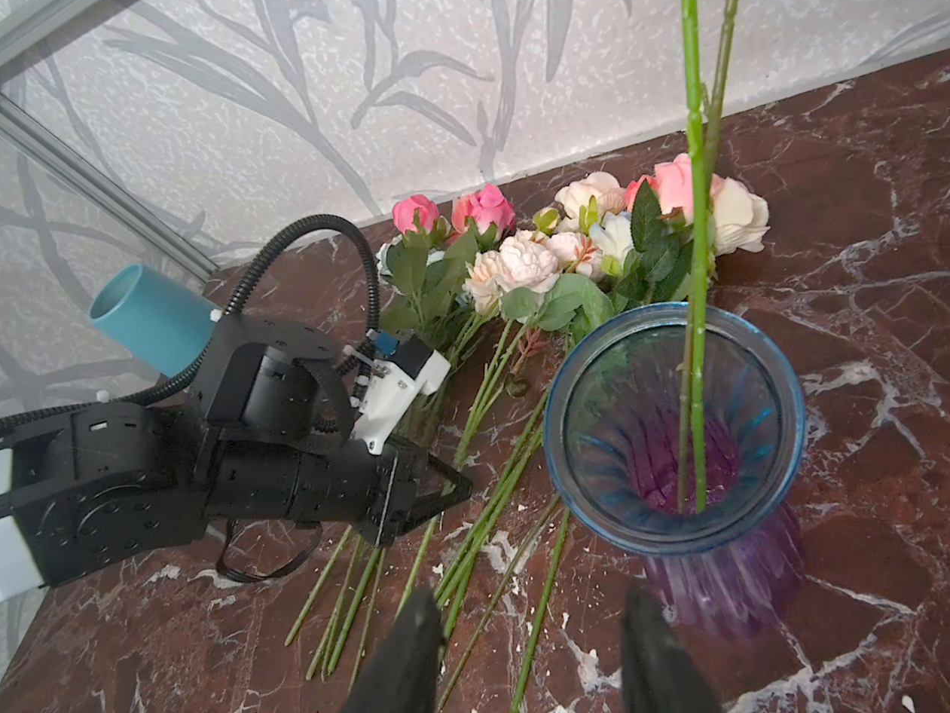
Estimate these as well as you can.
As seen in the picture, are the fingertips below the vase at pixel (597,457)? yes
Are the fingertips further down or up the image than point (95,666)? up
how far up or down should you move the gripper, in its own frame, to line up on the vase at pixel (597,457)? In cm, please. down: 6.6 cm
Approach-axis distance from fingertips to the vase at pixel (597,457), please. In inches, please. 4.5 in
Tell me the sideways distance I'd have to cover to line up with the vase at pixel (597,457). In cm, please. right: 3.6 cm
